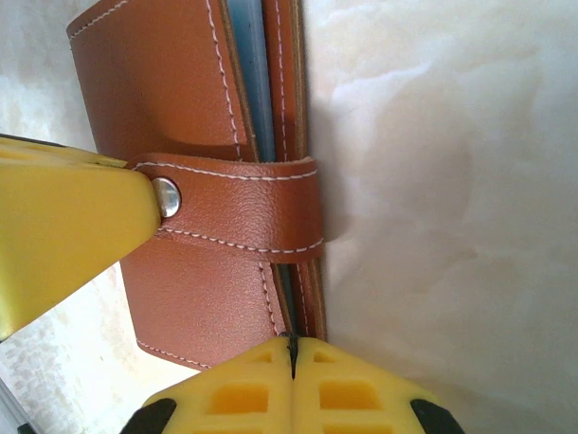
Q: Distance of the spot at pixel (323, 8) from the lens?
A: 0.076 meters.
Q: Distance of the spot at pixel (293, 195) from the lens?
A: 0.075 meters.
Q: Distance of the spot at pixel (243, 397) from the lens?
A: 0.072 meters.
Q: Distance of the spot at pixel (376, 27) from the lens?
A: 0.070 meters.
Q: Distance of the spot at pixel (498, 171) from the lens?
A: 0.062 meters.
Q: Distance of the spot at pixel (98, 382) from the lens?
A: 0.231 meters.
